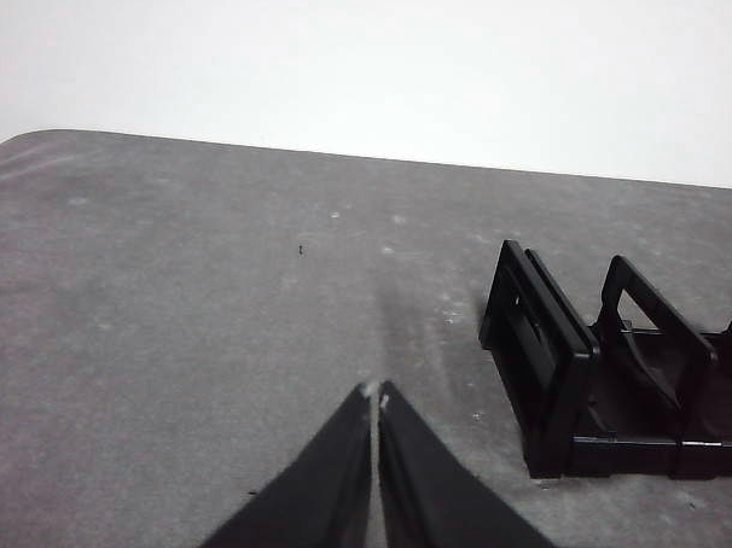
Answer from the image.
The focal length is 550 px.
Of the two, pixel x=715, y=285 and the dish rack at x=584, y=377, the farther is pixel x=715, y=285.
From the viewpoint of this photo, pixel x=193, y=442 is 0.28 m away.
The estimated depth of pixel x=441, y=190 from the camera is 0.64 m.
